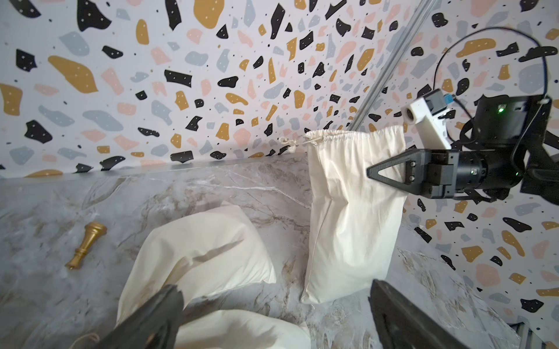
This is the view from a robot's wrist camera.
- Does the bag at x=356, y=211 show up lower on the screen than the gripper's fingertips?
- no
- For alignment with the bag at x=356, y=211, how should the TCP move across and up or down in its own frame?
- 132 mm to the right, 99 mm down
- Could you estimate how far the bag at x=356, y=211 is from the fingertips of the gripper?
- 262 mm
